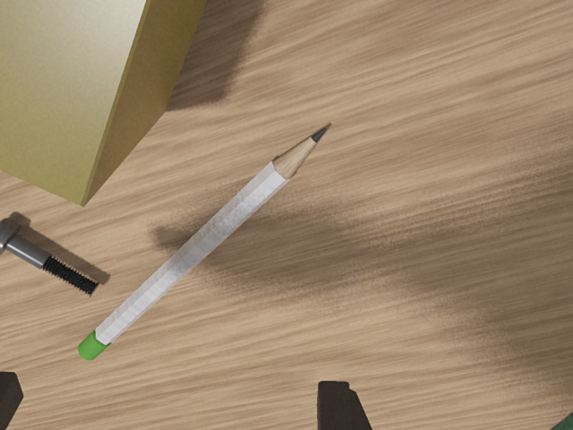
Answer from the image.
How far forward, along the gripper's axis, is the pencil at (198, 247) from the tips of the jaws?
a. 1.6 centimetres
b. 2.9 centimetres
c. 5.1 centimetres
c
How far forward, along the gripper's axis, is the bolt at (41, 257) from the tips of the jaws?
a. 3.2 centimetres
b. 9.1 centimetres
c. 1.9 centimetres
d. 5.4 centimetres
d
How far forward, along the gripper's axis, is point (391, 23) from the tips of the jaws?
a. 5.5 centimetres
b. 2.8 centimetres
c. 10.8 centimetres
a
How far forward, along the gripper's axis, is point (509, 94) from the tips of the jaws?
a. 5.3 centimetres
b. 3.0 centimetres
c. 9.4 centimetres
a
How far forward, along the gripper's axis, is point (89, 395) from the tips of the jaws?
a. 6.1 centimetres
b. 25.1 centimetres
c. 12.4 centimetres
a
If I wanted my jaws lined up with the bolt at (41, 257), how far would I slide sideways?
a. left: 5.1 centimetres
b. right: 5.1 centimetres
a
